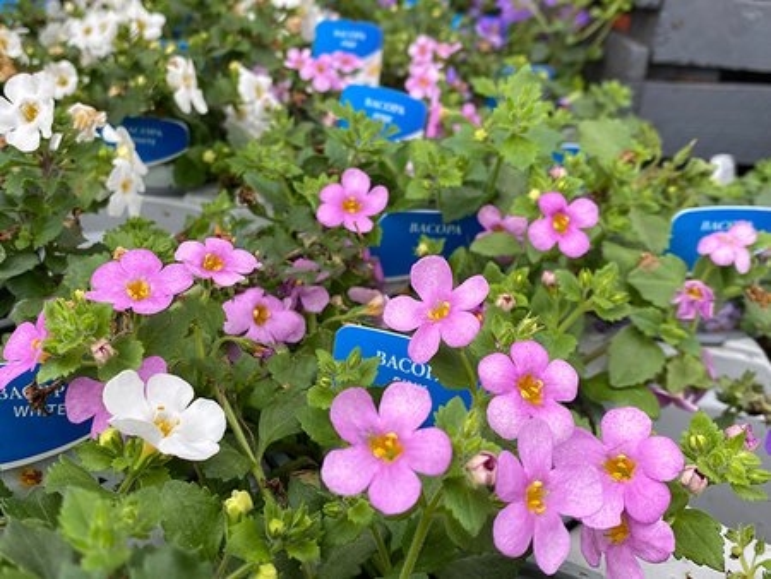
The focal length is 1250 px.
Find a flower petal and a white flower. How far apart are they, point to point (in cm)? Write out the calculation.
Flower petal: at (348, 470), depth ≈ 21.1 cm
White flower: at (165, 415), depth ≈ 23.4 cm
Offset in the image plane ≈ 3.6 cm
Depth offset = 23.4 - 21.1 = 2.3 cm
Distance = √(offset in the image plane² + depth offset²) = √(3.6² + 2.3²) = 4.3 cm
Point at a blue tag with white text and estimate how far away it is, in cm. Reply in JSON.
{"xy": [394, 362], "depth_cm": 27.0}
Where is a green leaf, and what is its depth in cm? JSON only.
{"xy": [192, 518], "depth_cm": 22.9}
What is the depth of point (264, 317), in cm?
29.9
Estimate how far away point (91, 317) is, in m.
0.240
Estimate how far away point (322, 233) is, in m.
0.326
